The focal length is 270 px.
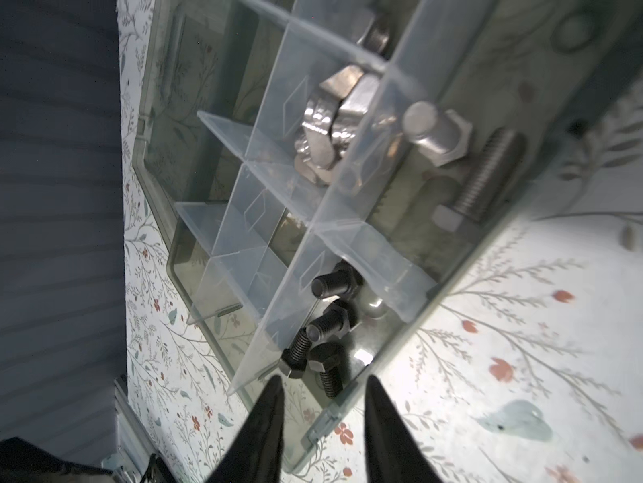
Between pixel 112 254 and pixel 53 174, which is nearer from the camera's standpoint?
pixel 53 174

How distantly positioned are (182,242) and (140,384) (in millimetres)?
376

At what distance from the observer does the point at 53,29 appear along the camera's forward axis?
0.40m

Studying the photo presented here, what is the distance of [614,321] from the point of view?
116mm

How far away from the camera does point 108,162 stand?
19.22 inches

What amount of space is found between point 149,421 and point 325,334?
48.6 centimetres

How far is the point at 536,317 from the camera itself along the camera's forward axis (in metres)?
0.13

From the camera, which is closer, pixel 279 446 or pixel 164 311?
pixel 279 446

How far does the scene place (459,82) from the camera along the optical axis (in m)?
0.14

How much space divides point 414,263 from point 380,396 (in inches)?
3.68

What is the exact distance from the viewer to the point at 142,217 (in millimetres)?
408

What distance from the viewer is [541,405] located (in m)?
0.14

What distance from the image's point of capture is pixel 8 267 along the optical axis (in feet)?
1.39

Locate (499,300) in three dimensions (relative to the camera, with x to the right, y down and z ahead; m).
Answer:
(0.093, 0.029, 0.141)

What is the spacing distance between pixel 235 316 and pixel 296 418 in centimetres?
10.1

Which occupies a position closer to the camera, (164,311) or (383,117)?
(383,117)

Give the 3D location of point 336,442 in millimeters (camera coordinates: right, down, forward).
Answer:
(12, 150, 220)

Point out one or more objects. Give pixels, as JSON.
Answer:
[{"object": "silver screws", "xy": [441, 130]}]
